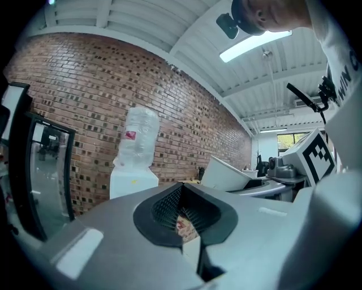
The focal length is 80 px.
(1) Of the surface at [108, 186] and the dispenser at [132, 180], which is a longer way from the camera? Return JSON.
Solution: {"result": "surface at [108, 186]"}
(2) Who's farther from the camera here, the surface at [235, 99] or the surface at [233, 107]? Return JSON.
Solution: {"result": "surface at [233, 107]"}
(3) Can you tell how far the surface at [257, 110] is from the camera? [feet] Return JSON.
Solution: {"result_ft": 7.6}
(4) Tell me which of the surface at [165, 69] and the surface at [220, 90] sits nearer to the lens. Return JSON.
Solution: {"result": "surface at [165, 69]"}
(5) Depth to the surface at [198, 127], please. [feet] Return JSON.
Solution: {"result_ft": 4.4}
